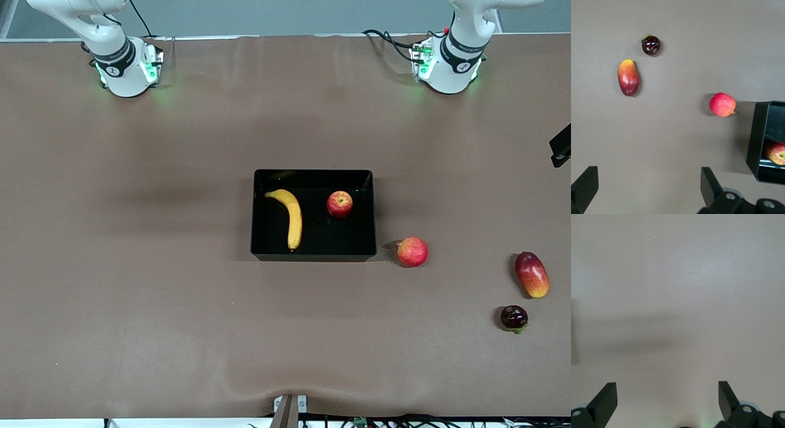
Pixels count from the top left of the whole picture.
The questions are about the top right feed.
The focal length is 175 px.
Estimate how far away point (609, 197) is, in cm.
68.0
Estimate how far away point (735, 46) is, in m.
0.570
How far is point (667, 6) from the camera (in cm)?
57.8
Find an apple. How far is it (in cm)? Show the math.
Position in the image: (779, 153)
Endpoints: (775, 163), (782, 143)
Size in pixels = sqrt((782 - 775)**2 + (163 - 143)**2) = 21 px
Real size ~ 6.7 cm
Depth = focal length * real size / size in pixels = 175 * 6.7 / 21 = 55.8 cm
